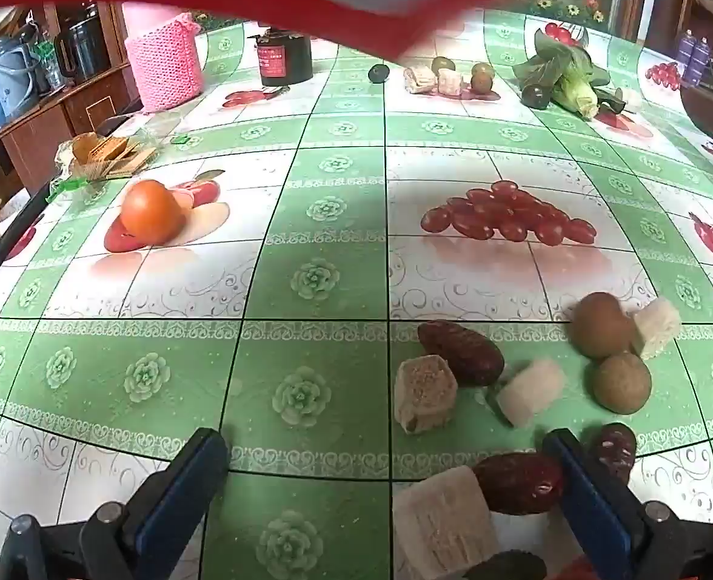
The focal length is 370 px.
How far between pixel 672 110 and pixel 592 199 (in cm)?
43.6

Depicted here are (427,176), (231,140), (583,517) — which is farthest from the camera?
(231,140)

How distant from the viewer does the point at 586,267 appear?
0.154 m

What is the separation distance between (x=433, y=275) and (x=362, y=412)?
66 millimetres

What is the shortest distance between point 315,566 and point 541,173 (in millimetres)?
235

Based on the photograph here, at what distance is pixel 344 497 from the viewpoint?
9.7 cm

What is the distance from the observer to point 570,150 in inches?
9.22

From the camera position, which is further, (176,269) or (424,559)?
(176,269)

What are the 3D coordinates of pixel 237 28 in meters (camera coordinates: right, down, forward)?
(-0.174, -0.374, 0.419)

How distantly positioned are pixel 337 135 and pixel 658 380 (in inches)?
9.34

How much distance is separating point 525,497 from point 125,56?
1.507 meters

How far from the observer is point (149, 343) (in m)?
0.139

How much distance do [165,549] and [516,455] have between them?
0.313ft

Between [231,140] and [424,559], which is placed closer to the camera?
[424,559]

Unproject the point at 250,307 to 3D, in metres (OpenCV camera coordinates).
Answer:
(-0.043, 0.007, 0.148)

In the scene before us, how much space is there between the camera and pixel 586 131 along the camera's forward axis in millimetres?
265

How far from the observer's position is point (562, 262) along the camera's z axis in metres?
0.156

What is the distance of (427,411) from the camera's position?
0.103 meters

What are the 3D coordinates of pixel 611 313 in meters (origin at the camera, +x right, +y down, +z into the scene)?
(0.091, 0.007, 0.111)

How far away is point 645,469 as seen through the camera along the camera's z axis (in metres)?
0.090

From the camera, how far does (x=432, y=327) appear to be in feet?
0.410

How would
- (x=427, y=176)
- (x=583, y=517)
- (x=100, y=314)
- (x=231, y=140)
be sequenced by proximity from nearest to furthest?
(x=583, y=517)
(x=100, y=314)
(x=427, y=176)
(x=231, y=140)

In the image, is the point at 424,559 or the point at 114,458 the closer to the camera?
the point at 424,559
